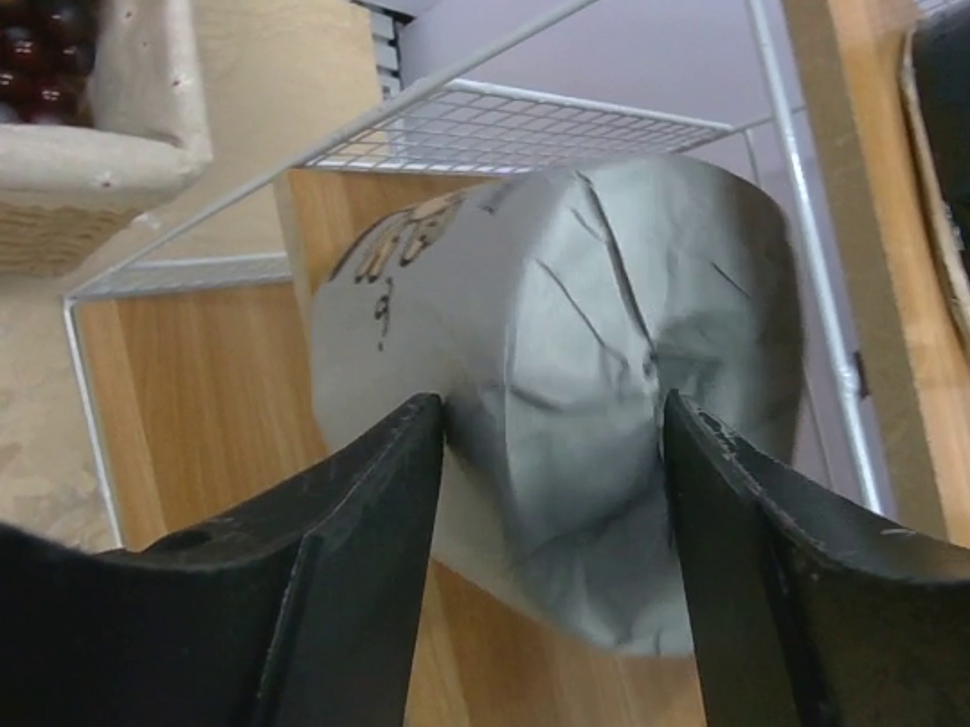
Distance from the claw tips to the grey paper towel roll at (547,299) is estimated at thirty millimetres.
